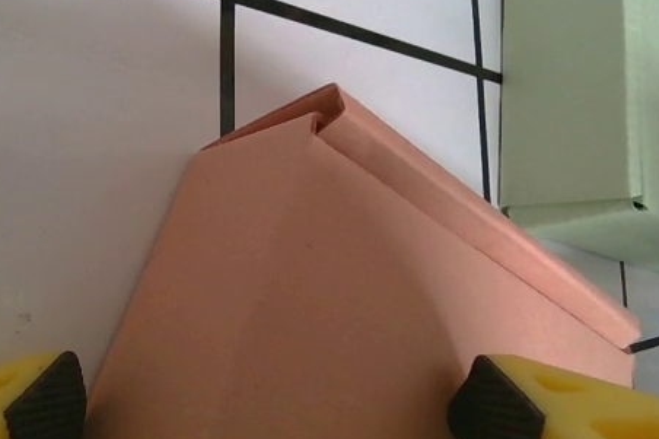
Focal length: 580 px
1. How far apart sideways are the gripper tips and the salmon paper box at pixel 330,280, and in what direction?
right: 0.008 m
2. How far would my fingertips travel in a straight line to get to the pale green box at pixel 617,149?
approximately 0.124 m
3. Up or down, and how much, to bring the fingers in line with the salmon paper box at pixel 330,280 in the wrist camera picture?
up: 0.019 m
